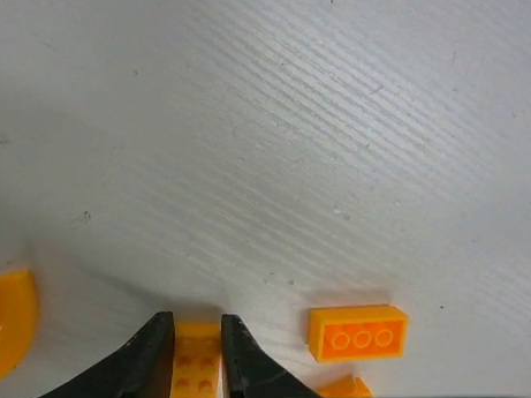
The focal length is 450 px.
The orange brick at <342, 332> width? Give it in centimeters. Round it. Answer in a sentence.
The orange brick at <342, 332> measures 2 centimeters across.
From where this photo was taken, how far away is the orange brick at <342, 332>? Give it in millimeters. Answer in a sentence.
The camera is separated from the orange brick at <342, 332> by 153 millimeters.
